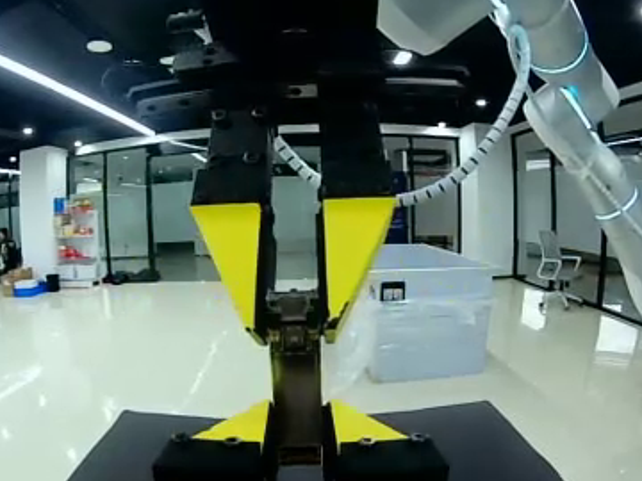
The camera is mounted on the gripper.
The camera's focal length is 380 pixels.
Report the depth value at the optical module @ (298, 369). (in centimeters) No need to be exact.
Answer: Estimated at 10 centimeters.
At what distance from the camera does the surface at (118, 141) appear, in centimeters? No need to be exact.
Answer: 541 centimeters from the camera.
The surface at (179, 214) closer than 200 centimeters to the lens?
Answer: No.
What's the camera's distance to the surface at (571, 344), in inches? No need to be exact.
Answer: 105 inches or so.
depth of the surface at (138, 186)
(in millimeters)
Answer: Approximately 5481 millimeters.
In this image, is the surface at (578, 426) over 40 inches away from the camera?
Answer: Yes.
